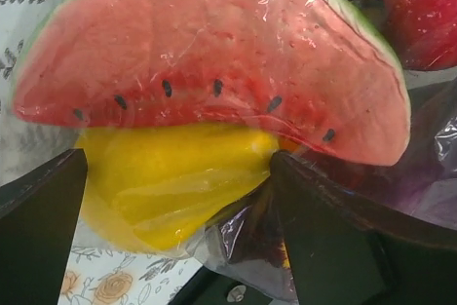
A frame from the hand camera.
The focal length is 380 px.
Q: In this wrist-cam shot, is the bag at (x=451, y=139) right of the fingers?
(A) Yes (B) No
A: (A) Yes
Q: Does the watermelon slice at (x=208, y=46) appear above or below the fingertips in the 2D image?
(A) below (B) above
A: (B) above
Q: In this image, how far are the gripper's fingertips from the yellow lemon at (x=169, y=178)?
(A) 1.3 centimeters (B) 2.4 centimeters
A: (A) 1.3 centimeters
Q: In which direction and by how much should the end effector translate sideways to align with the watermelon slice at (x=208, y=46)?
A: Right: 1.0 centimeters.
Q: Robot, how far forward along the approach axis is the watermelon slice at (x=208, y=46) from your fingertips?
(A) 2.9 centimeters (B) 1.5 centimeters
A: (B) 1.5 centimeters
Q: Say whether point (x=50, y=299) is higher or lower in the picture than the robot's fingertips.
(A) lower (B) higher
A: (A) lower
